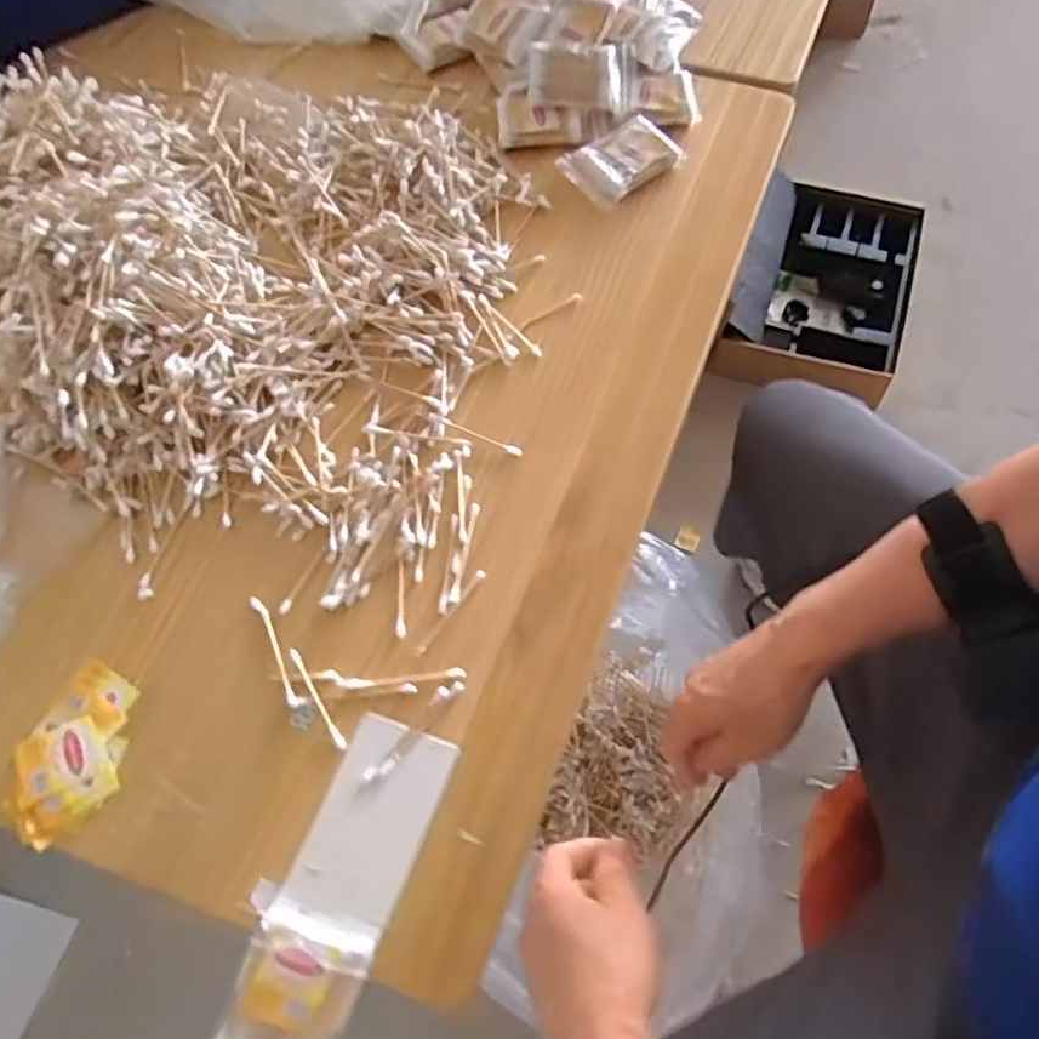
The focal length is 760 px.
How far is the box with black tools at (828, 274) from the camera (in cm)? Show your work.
Edges: (812, 183), (763, 384)
Actual size ≈ 32.4 cm
Size in pixels = sqrt((812 - 763)^2 + (384 - 183)^2) = 207 px
Distance = focal length * actual size / size in pixels = 760 * 32.4 / 207 = 119.0 cm
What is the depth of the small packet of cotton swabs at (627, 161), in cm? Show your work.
Edges: (576, 188), (665, 132)
Actual size ≈ 9.0 cm
Size in pixels = sqrt((665 - 576)^2 + (188 - 132)^2) = 105 px
Distance = focal length * actual size / size in pixels = 760 * 9.0 / 105 = 65.1 cm
